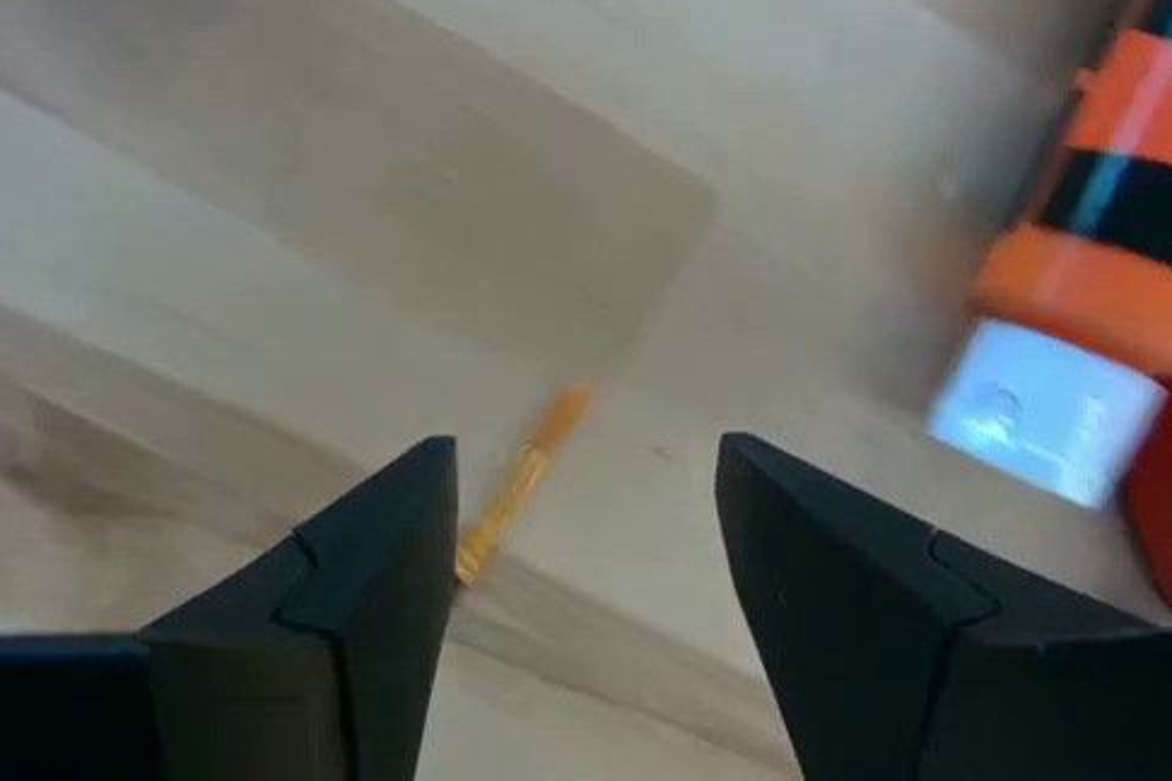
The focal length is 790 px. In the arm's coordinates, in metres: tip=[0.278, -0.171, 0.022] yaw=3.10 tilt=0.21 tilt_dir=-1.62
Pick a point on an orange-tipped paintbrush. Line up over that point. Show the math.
Orange-tipped paintbrush: pixel (507, 500)
Spot straight below the gripper: (591, 417)
Error right in the image ~ -0.015 m
Error up in the image ~ -0.016 m
Image right, in the arm's axes = (cos(yaw), sin(yaw)) = (cos(3.10), sin(3.10)) = (-0.999, 0.042)
Image up, in the arm's axes = (-sin(yaw), cos(yaw)) = (-0.042, -0.999)
Move = error right * image right + error up * image up = -0.015 * (-0.999, 0.042) + (-0.016) * (-0.042, -0.999) = (0.016, 0.015) m
Target = tip + move = (0.278, -0.171) + (0.016, 0.015) = (0.294, -0.156) m
Length of the move = sqrt(0.016**2 + 0.015**2) = 0.022 m
Lined up before moving (within 0.02 m)? 0.022 >= 0.02, so no
